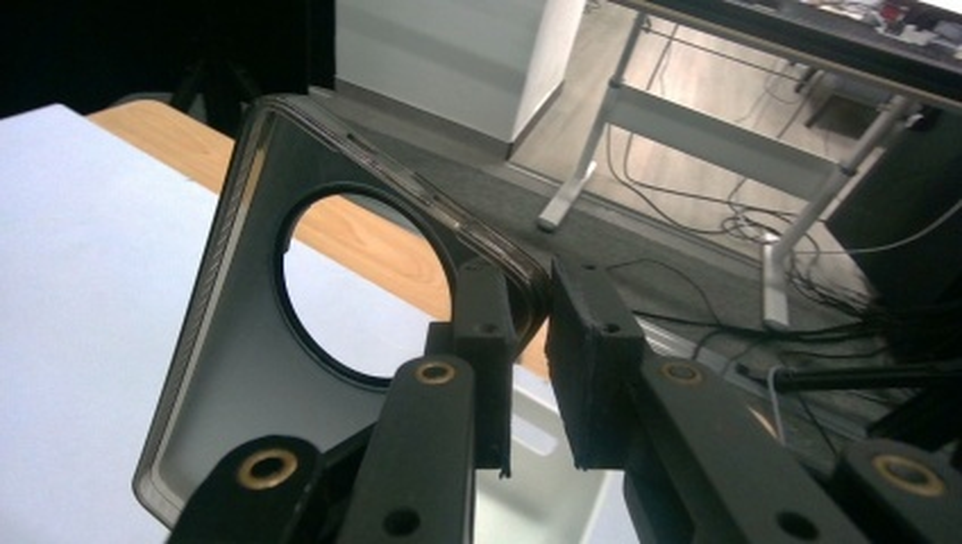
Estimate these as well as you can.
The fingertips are ten inches off the table.
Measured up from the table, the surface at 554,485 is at two inches.
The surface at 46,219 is zero inches above the table.
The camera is thirteen inches above the table.
